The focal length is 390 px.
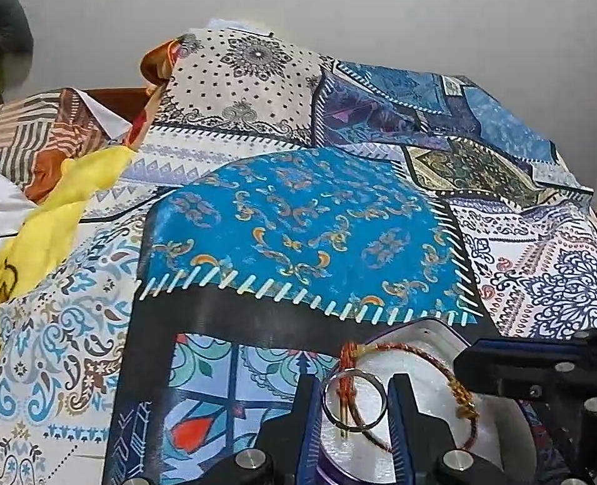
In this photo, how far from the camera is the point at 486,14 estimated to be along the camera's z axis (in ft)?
3.96

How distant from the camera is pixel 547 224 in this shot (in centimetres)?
31.0

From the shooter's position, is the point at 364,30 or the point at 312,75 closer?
the point at 312,75

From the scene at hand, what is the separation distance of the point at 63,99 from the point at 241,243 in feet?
2.65

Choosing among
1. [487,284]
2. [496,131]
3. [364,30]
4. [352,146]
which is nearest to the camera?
[487,284]

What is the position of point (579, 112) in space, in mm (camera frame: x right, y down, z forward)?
(1372, -719, 1489)

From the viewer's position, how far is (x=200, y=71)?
506 millimetres

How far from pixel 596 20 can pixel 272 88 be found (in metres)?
1.71

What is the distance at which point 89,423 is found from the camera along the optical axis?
0.510 feet

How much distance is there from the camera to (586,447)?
6.3 cm

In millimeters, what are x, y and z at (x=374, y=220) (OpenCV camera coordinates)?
(55, -17, 277)

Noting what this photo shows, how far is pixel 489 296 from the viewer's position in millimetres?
249

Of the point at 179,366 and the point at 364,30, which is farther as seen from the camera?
the point at 364,30

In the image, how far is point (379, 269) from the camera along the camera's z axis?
0.25m

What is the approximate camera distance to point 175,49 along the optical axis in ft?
1.74

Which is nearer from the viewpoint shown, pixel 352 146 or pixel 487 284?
pixel 487 284

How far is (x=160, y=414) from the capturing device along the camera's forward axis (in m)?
0.14

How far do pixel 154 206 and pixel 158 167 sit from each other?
0.22 m

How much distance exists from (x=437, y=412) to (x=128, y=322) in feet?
0.54

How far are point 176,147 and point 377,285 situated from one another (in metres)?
0.34

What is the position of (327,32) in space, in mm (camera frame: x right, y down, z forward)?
(81, -787, 1278)

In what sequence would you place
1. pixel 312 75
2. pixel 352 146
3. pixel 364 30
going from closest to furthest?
pixel 352 146 < pixel 312 75 < pixel 364 30

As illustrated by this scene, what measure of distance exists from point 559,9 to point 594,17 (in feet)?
0.72
